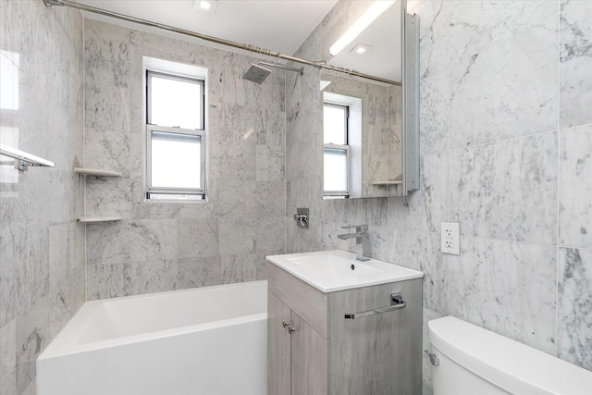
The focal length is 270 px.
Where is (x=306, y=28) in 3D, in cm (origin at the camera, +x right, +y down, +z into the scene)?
(8, -135, 219)

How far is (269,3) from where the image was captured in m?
1.89

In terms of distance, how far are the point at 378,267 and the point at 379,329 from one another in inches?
13.3

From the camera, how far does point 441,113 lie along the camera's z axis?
1148 mm

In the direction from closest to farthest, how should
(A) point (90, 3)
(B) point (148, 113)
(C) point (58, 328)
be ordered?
(C) point (58, 328), (A) point (90, 3), (B) point (148, 113)

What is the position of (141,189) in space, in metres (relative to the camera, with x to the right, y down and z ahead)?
(-1.23, -0.07, 2.20)

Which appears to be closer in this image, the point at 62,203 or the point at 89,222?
the point at 62,203

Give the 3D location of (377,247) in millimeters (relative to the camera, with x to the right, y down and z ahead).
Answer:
(448, 273, 1502)

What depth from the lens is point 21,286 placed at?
1139mm

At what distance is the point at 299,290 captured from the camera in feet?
4.09

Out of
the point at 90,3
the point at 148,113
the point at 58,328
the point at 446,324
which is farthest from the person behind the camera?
the point at 148,113

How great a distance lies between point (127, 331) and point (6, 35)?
6.24 feet

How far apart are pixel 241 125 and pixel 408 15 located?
163cm

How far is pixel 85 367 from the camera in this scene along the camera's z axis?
4.37ft

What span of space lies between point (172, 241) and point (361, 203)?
1590 mm

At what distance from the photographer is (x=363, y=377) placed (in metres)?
1.07

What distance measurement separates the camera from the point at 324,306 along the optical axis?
3.42 feet

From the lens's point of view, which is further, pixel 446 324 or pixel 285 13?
pixel 285 13

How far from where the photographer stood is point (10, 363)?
1.06m

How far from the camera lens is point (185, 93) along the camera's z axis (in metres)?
2.56

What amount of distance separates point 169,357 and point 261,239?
50.1 inches

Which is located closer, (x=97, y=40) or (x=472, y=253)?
(x=472, y=253)

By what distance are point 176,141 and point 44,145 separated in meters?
1.14
